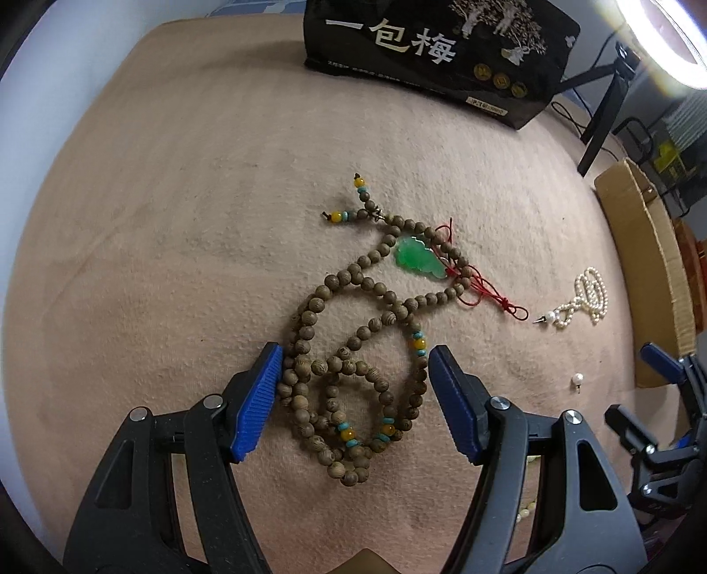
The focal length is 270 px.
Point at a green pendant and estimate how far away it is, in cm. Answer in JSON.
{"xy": [418, 258], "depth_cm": 14.5}
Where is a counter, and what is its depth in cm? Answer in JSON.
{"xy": [176, 220], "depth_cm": 12.7}
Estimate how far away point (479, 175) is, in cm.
17.8
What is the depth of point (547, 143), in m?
0.229
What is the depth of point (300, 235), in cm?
13.8
